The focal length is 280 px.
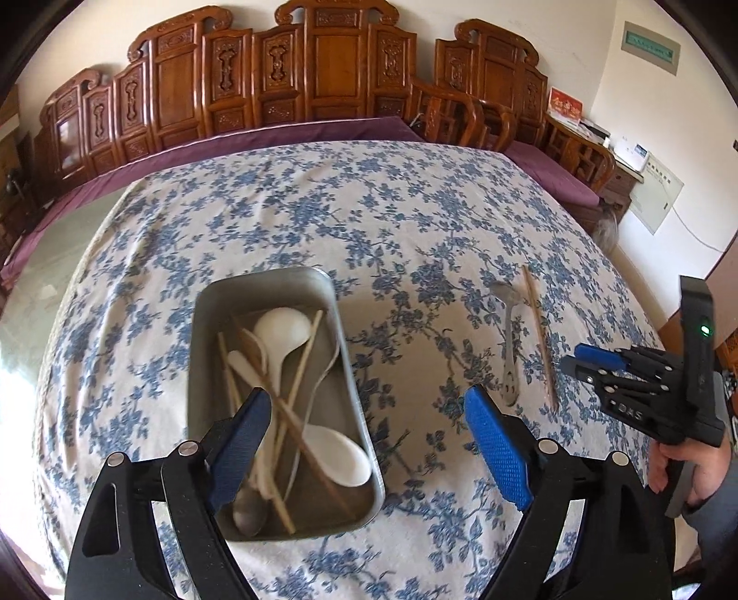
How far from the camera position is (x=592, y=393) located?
9.72 inches

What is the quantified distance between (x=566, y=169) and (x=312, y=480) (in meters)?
1.617

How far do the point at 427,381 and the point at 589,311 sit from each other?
28.7 centimetres

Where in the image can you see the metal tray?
[342,342]

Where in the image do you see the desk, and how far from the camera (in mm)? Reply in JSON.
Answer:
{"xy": [286, 222], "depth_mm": 367}

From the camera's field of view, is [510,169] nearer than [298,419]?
No

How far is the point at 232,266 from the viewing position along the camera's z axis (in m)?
0.311

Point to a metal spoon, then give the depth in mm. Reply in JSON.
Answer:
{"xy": [508, 342], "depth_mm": 276}

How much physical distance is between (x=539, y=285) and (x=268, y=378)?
1.152 feet

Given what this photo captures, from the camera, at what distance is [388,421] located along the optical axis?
22.4 centimetres

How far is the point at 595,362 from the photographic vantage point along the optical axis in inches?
7.95

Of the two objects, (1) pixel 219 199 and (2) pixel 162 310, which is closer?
(2) pixel 162 310

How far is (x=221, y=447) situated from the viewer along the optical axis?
0.075 metres

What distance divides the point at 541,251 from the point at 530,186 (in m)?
0.279

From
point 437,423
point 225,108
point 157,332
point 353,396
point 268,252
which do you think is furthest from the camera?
point 225,108

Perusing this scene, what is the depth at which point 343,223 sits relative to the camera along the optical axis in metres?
0.370

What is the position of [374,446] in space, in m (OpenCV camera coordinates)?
(0.005, 0.106, 0.211)

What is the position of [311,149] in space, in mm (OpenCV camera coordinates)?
(-123, -353, 526)

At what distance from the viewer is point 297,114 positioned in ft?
3.157

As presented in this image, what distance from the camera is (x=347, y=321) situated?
10.99 inches
